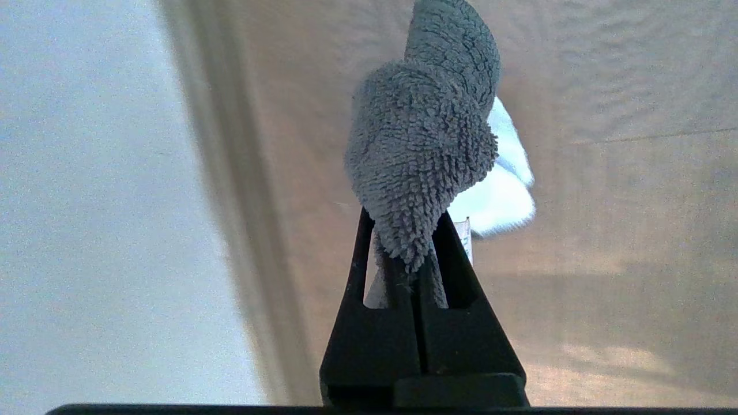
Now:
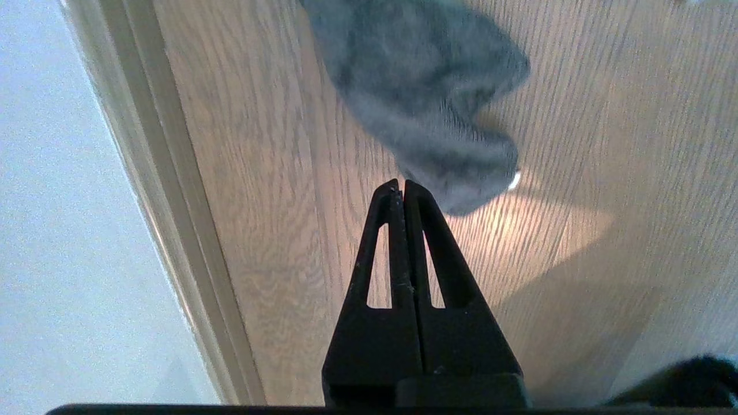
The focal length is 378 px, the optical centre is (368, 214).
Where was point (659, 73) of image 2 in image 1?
out of view
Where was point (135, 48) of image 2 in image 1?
[262, 270]
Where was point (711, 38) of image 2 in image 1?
out of view
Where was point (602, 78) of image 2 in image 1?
[721, 274]
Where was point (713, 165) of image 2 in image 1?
out of view
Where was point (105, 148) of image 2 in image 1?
[234, 365]
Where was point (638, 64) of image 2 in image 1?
out of view
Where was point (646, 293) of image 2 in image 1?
out of view
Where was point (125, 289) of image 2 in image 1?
out of view
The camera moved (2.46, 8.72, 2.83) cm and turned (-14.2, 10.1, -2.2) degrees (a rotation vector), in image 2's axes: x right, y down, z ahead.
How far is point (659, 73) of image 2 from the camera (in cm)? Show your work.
Same point in image 1: out of view, so can't triangulate
Estimated depth ≈ 29.2 cm
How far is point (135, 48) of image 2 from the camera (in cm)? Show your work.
Same point in image 1: (262, 270)
Lens distortion: small
Corrected for the turn = (262, 270) rotated by (14.2, -10.1, 2.2) degrees = (186, 170)
Shift in y = 170 − 48 = 122 px
Pixels from centre = 170 − 214 = -44 px
Depth = (focal length × move down − pixels from centre × move ahead) ÷ shift = (378 × 8.72 − (-44) × 2.83) ÷ 122 = (3296.16 − (-124.52)) ÷ 122 = 3420.68 ÷ 122 = 28.0 cm
